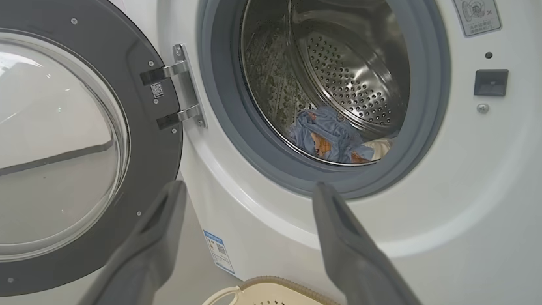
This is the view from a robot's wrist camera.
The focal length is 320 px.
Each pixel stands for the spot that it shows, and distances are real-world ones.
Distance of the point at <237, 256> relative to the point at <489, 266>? 46 cm.
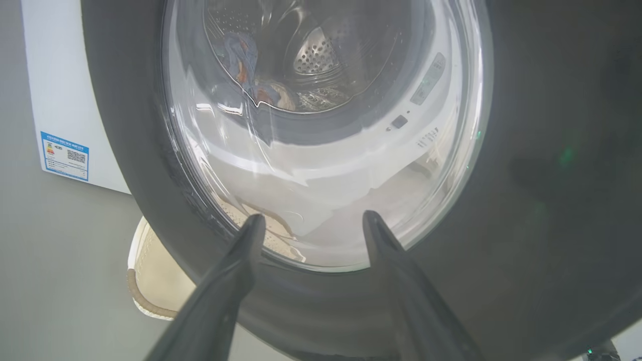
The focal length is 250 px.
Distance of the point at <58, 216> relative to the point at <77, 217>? 3 cm.
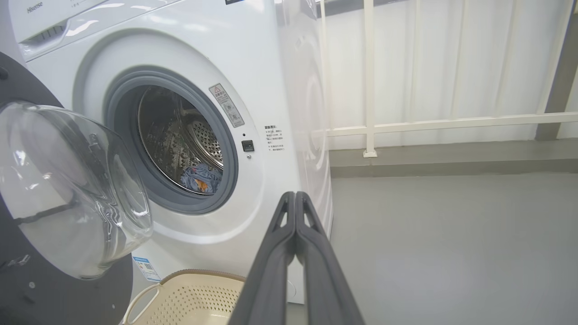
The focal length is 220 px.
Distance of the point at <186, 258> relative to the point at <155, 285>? 10 cm.
